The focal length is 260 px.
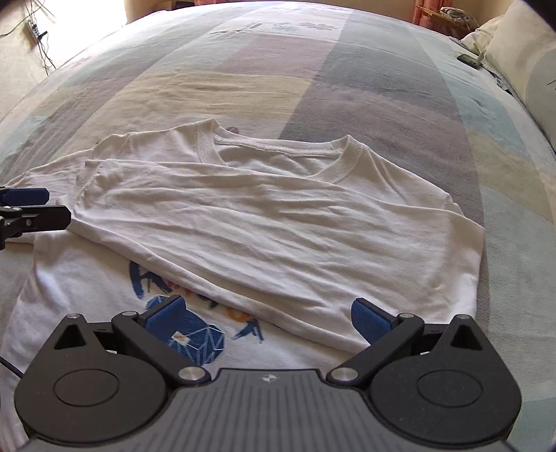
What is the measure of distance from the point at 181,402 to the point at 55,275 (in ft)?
0.80

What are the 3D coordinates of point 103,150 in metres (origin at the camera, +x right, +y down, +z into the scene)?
(-0.210, -0.113, 0.267)

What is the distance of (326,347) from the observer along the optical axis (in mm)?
156

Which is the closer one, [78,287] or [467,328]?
[467,328]

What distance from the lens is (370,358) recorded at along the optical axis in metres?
0.06

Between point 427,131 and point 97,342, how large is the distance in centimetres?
36.6

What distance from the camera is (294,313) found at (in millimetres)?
164

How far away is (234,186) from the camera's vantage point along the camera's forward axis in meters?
0.22

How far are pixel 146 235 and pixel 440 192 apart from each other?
0.870 feet

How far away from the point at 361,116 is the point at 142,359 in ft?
1.04

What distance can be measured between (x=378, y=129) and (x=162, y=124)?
270 mm

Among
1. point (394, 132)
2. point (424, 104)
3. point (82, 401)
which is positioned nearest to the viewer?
point (82, 401)

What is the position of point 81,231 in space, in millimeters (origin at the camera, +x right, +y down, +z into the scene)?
(-185, -8, 209)

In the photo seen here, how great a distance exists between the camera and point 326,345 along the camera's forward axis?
155 millimetres

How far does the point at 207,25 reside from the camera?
56.5cm

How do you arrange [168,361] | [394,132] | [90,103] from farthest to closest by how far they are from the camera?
[90,103]
[394,132]
[168,361]

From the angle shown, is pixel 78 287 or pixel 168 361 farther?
pixel 78 287

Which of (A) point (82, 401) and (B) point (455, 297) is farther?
(B) point (455, 297)

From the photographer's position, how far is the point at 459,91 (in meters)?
0.34

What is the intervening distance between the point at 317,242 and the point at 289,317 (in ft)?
0.19

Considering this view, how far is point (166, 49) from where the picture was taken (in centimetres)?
46.9

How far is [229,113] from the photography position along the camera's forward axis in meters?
0.29

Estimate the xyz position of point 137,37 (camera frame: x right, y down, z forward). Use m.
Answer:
(-0.463, -0.712, 0.618)
